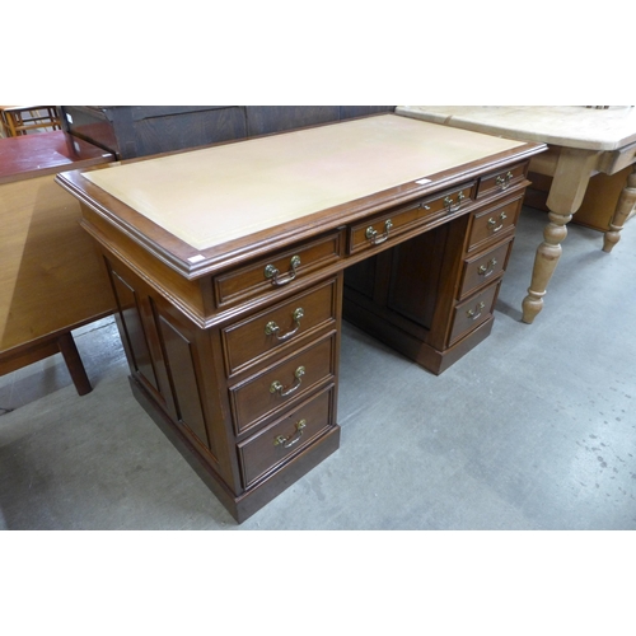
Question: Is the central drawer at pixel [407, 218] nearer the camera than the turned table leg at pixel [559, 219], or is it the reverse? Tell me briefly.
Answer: It's the central drawer.

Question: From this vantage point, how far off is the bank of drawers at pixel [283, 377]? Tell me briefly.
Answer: The depth is 6.0 feet.

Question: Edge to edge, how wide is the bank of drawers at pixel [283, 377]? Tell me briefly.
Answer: The bank of drawers at pixel [283, 377]: about 1.1 feet.

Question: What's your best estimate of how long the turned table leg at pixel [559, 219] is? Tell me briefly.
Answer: Somewhere around 2.3 feet.

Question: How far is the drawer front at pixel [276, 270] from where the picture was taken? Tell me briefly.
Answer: Estimated at 5.2 feet.

